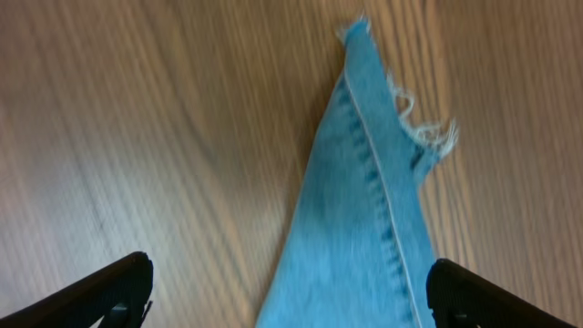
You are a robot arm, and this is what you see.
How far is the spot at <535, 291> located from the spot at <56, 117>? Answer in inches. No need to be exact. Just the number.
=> 14
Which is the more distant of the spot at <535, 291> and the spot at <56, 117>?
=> spot at <535, 291>
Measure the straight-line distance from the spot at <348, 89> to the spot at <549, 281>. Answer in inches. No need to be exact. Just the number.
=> 8
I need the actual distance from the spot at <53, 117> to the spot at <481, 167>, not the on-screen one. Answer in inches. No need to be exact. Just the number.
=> 11
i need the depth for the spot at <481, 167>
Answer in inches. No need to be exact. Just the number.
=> 8
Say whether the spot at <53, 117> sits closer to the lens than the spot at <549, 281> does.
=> Yes.
